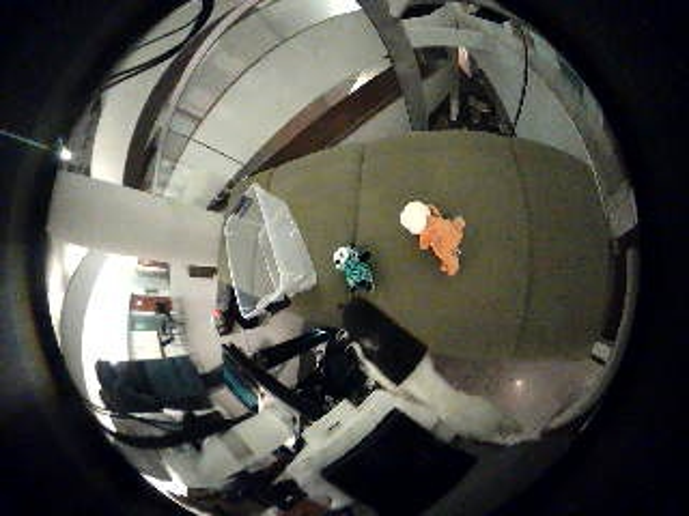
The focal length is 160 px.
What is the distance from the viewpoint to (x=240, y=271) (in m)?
0.614

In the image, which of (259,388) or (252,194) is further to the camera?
(252,194)

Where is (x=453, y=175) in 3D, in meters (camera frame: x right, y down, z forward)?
(0.342, -0.242, 0.401)

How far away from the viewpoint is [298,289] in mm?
513

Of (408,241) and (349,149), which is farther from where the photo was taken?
(349,149)

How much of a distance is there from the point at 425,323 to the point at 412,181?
1.426 ft

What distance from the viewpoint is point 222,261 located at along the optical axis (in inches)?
41.14

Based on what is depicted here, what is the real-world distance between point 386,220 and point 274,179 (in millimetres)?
665

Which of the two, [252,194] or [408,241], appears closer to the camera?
[408,241]

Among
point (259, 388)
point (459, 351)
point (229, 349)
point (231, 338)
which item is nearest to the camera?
point (259, 388)

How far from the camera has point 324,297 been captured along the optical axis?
56.9cm

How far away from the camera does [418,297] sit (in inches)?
16.61

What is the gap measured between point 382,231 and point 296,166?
0.556m

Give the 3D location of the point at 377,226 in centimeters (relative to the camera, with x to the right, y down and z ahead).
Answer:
(11.4, -8.6, 50.3)

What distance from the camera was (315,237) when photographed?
611 mm

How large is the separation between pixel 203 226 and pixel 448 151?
5.625 ft

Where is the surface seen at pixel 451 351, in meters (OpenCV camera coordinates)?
(0.312, 0.282, 0.357)

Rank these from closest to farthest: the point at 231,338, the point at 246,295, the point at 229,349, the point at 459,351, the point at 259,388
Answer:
the point at 259,388 < the point at 459,351 < the point at 229,349 < the point at 246,295 < the point at 231,338

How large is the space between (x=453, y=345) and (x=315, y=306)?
47.7 centimetres

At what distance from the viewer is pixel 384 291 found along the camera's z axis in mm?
471

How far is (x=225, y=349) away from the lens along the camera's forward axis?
39.3 cm

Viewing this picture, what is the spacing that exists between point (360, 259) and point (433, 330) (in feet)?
0.981

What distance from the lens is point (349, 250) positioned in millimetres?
477
